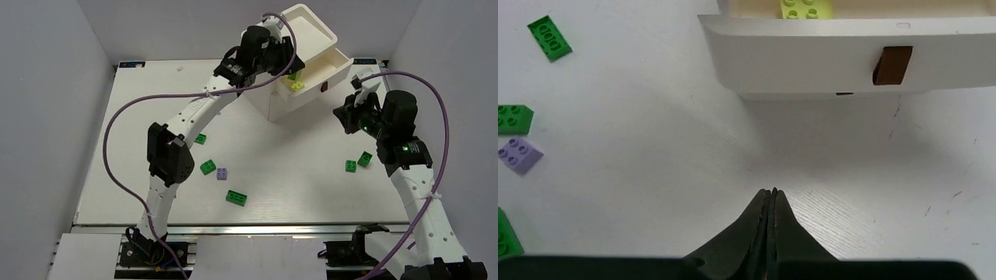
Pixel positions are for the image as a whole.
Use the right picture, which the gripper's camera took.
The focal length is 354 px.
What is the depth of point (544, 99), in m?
0.456
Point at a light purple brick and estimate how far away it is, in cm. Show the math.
Pixel: (520, 155)
Edges: (507, 142), (532, 167)
Size in the image = sqrt((532 - 507)^2 + (167 - 142)^2) = 35 px
True size: about 3.9 cm
Depth = focal length * true size / size in the image = 354 * 3.9 / 35 = 39.4 cm
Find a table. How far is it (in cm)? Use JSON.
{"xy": [930, 209], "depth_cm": 41.8}
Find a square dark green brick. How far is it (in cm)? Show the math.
Pixel: (514, 118)
Edges: (516, 104), (516, 135)
Size in the image = 135 - 104 = 31 px
True size: about 3.8 cm
Depth = focal length * true size / size in the image = 354 * 3.8 / 31 = 43.4 cm
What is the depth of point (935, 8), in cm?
30.7
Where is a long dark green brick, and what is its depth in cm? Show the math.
Pixel: (549, 38)
Edges: (539, 45), (560, 31)
Size in the image = sqrt((560 - 539)^2 + (45 - 31)^2) = 25 px
True size: about 3.2 cm
Depth = focal length * true size / size in the image = 354 * 3.2 / 25 = 45.3 cm
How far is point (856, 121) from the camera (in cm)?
45.6
